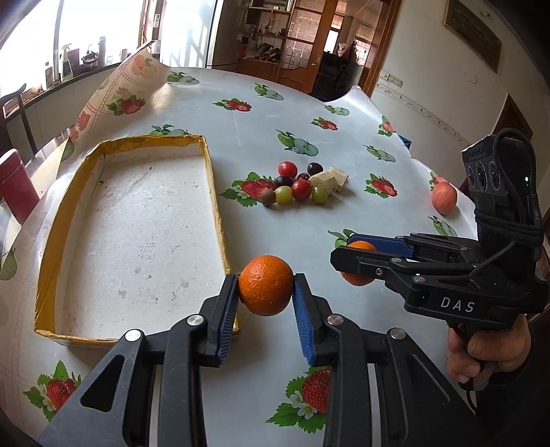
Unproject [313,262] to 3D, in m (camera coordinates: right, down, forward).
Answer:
(0.050, 0.038, 0.221)

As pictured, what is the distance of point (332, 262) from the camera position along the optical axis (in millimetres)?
142

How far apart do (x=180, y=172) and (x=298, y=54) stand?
7.379ft

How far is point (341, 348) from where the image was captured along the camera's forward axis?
0.060 metres

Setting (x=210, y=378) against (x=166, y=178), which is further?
(x=166, y=178)

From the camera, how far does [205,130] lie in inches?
13.28

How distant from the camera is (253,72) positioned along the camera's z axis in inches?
63.67

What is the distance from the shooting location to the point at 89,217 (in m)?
0.192

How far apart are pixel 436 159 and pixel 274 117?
2.325 meters

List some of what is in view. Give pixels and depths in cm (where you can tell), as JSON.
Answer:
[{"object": "apple", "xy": [444, 199], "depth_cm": 31.8}, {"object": "orange", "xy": [265, 290], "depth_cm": 10.3}, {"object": "yellow-rimmed tray", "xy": [215, 193]}]

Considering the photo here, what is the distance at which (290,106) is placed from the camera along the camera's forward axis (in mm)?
499

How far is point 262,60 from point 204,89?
1.727m

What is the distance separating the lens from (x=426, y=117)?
4.885 feet

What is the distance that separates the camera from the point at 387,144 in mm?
506

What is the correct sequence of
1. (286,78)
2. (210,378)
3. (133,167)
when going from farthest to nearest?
(286,78) > (133,167) > (210,378)

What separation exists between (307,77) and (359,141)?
194.1cm

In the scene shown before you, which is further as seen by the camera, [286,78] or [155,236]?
[286,78]

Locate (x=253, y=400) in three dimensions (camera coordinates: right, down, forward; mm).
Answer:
(-10, 131, 121)
